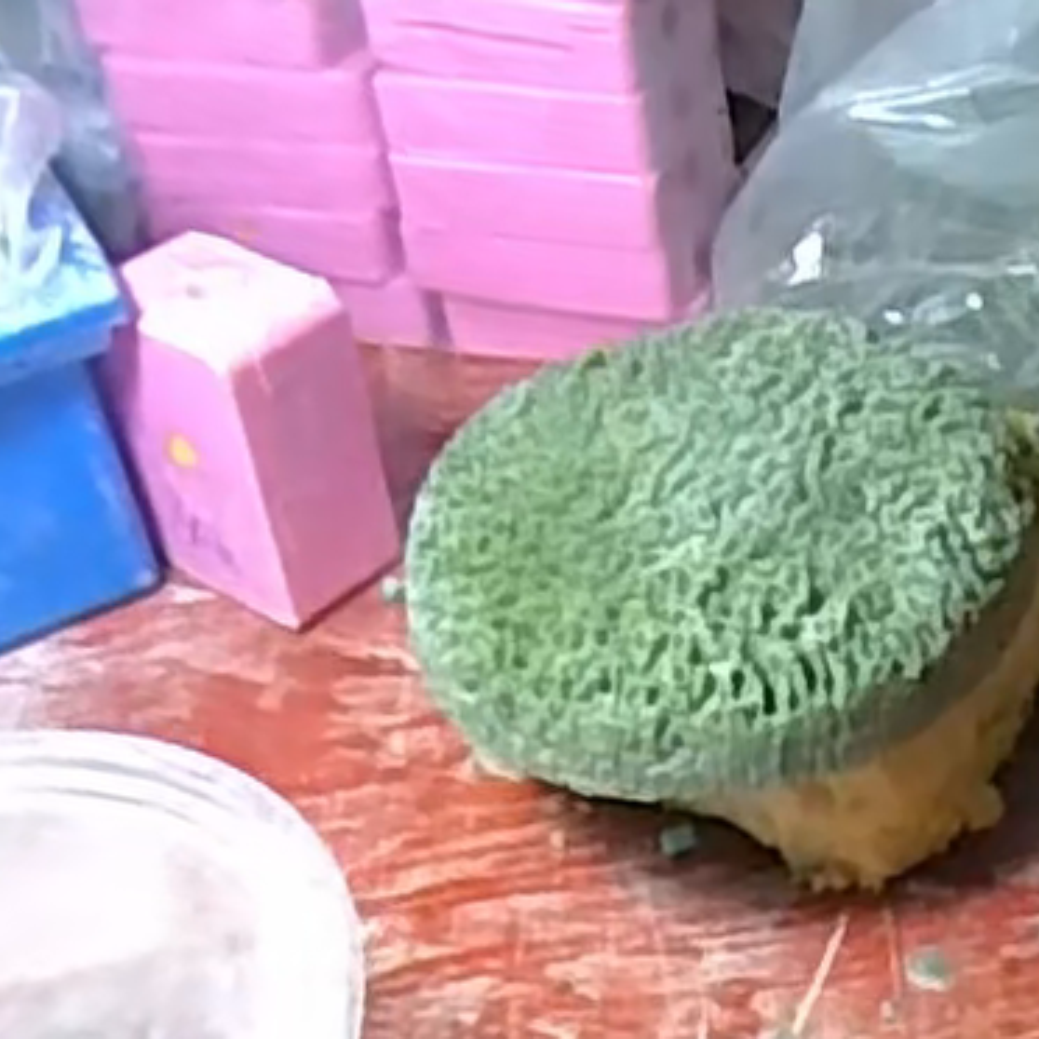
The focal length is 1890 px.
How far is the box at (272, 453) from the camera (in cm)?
38.4
